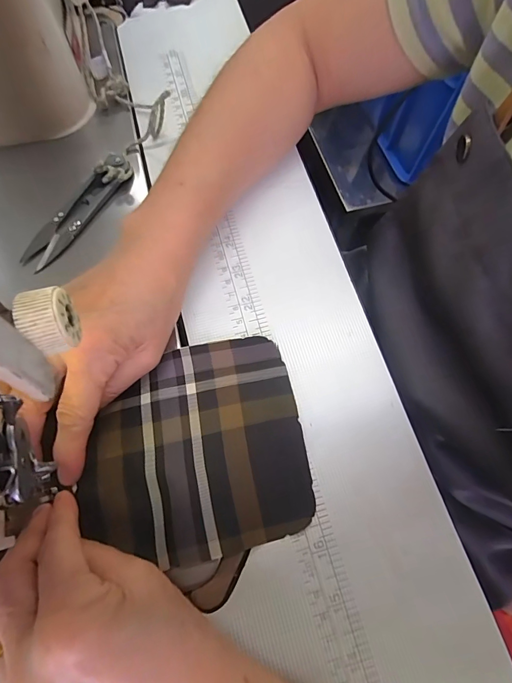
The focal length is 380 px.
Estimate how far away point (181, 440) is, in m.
0.21
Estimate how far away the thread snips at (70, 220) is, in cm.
26.7
